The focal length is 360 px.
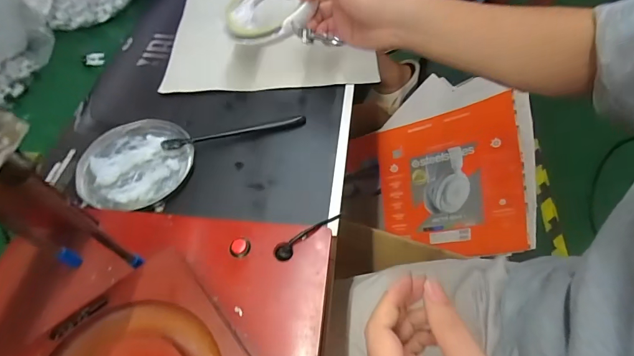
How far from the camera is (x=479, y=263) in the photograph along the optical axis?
1.642ft

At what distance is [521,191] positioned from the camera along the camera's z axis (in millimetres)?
770

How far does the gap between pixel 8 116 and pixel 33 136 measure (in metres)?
0.53

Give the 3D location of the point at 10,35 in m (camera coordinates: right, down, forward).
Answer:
(-0.469, -0.219, 0.570)

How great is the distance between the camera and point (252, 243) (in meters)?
0.33

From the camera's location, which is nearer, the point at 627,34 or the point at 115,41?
the point at 627,34

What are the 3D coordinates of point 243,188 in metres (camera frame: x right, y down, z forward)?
(-0.084, 0.012, 0.419)

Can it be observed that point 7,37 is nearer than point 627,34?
No

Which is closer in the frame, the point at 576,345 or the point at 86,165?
the point at 576,345

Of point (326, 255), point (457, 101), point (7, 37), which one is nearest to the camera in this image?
point (326, 255)

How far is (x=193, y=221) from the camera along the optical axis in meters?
0.35

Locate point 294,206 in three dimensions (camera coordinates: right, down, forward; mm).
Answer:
(-24, 31, 395)

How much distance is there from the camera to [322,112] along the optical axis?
479mm

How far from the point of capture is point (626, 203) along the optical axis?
0.890ft

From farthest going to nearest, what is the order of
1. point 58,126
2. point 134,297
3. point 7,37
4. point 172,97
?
point 58,126
point 7,37
point 172,97
point 134,297

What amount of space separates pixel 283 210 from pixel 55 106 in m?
0.47

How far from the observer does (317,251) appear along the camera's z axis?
0.32 meters

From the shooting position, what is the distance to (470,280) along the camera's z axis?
0.48 meters

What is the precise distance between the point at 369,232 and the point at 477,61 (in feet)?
1.58

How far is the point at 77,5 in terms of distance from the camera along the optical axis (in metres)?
0.61

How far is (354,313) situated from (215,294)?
203 mm

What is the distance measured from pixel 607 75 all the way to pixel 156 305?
43.2cm

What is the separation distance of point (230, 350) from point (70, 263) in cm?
17.2
